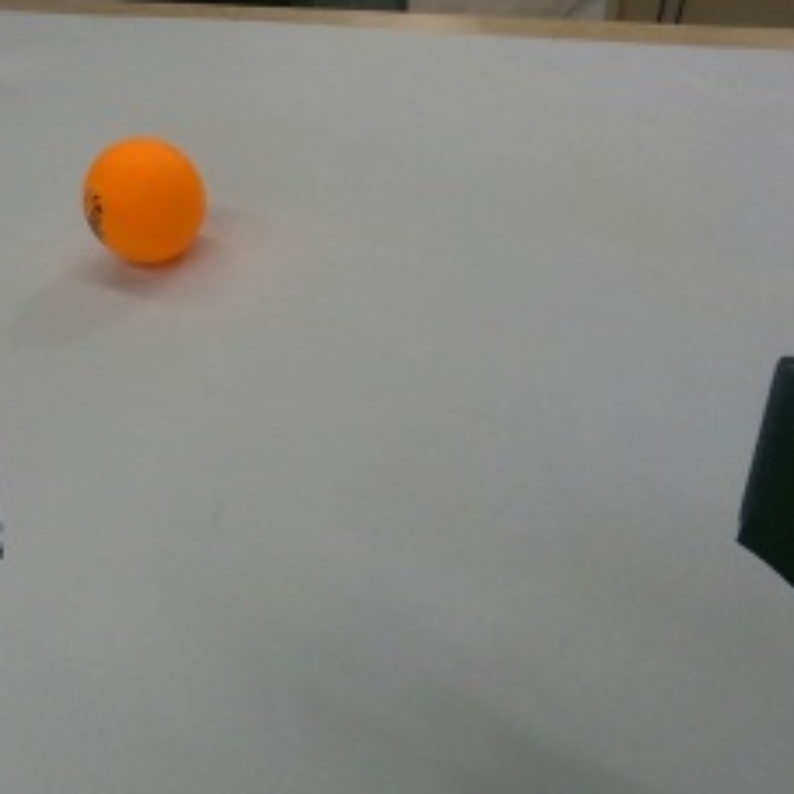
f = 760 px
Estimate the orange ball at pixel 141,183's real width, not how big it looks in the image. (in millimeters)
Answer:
Best guess: 37 millimeters.
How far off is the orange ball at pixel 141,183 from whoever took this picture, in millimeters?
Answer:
The camera is 239 millimeters from the orange ball at pixel 141,183.
